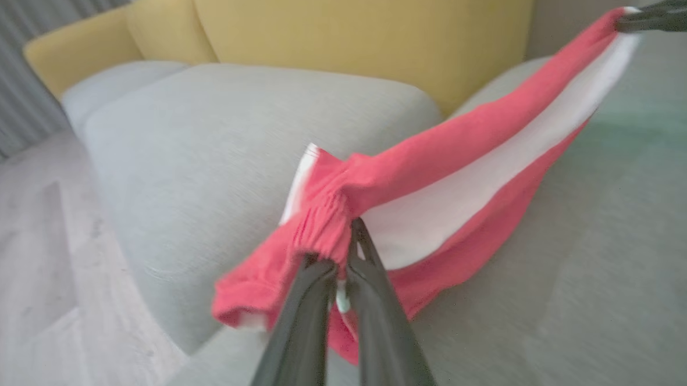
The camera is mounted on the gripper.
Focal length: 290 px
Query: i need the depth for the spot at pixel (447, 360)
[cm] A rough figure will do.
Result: 15 cm
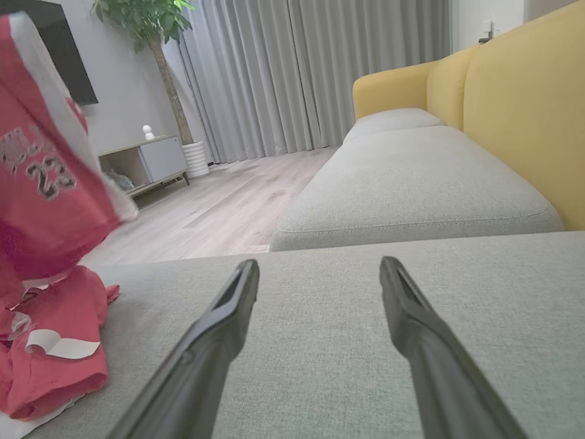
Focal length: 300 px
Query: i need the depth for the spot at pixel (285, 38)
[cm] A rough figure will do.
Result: 331 cm
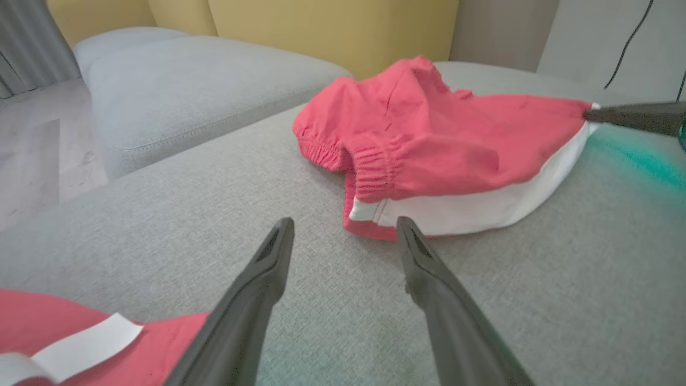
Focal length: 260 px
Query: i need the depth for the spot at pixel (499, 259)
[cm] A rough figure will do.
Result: 16 cm
